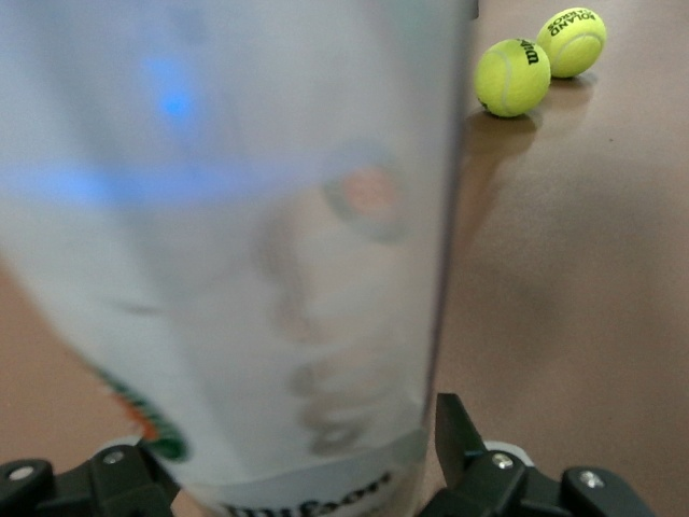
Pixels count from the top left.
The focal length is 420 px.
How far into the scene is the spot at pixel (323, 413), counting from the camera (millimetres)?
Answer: 102 millimetres
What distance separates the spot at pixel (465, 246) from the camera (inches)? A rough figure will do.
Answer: 10 inches
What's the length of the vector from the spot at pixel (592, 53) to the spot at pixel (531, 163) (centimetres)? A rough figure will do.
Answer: 20 centimetres
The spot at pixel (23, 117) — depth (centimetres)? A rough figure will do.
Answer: 7 centimetres
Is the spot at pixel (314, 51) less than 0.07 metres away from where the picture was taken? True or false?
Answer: false
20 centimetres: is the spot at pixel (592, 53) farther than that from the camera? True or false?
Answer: true
